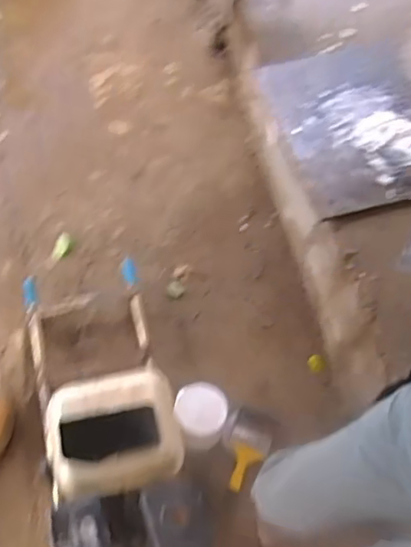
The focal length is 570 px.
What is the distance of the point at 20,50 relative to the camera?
6.522 ft

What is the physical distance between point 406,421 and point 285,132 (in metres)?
0.987

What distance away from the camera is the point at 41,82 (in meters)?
2.006

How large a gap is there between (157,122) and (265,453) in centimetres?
103.9

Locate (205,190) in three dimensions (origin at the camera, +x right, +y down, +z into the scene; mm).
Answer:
(-2, -244, 1698)

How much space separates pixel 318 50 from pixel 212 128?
0.360 m

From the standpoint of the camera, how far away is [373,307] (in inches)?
51.72

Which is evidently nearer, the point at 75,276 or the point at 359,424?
the point at 359,424

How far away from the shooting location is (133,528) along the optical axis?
98.7cm

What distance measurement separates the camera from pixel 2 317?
5.428ft

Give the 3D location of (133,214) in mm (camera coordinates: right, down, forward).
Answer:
(-206, -168, 1614)

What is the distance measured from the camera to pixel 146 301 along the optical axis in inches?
57.74

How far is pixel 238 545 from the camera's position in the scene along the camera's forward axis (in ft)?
4.158

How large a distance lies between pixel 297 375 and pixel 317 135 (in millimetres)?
595

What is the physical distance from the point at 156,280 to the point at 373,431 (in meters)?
0.927

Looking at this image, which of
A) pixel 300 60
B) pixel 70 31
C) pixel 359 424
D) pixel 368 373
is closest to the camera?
pixel 359 424

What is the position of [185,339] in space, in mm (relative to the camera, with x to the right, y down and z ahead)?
(-54, 169, 1445)

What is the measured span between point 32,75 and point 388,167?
1.278m

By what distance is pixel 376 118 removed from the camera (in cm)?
147.6

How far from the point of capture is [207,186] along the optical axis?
5.587 feet

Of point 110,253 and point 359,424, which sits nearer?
point 359,424

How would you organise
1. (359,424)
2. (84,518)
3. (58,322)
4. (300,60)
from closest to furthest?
(359,424) → (84,518) → (58,322) → (300,60)

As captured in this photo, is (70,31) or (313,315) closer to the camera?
(313,315)
